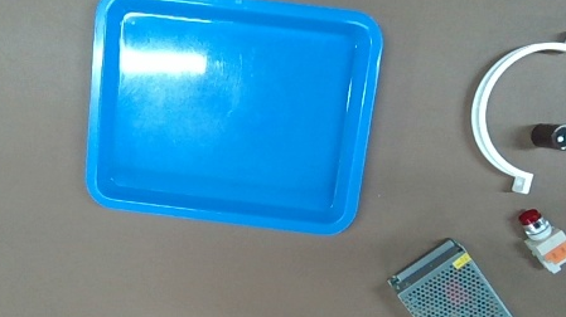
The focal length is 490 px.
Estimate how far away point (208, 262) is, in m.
0.640
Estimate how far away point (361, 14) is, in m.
0.550
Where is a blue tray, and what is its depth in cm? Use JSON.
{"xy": [231, 106], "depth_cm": 60.4}
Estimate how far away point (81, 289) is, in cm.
65.2
